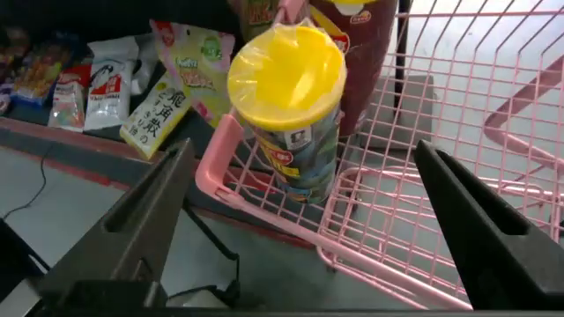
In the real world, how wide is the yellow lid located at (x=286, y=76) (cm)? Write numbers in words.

Seven centimetres.

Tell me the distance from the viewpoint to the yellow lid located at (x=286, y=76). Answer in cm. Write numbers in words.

Sixteen centimetres.

